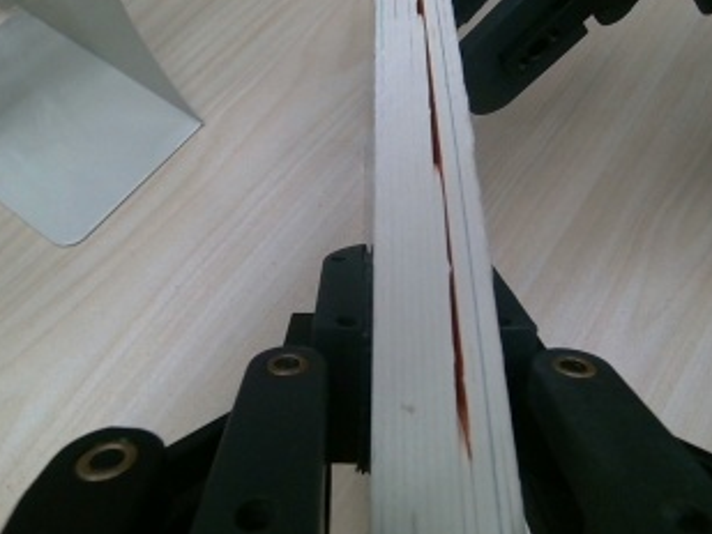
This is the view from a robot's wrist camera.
Which is the more faraway one, the spot at pixel [284, 95] or the book at [438, 265]? spot at pixel [284, 95]
Depth to the spot at pixel [678, 63], please. Measure in cm. Round it. 26
Is it the case that the spot at pixel [286, 424] lies farther from the camera than the spot at pixel [12, 159]? Return a boolean. False
distance the book at [438, 265] and the spot at pixel [563, 238]
Measure in cm. Round it. 16
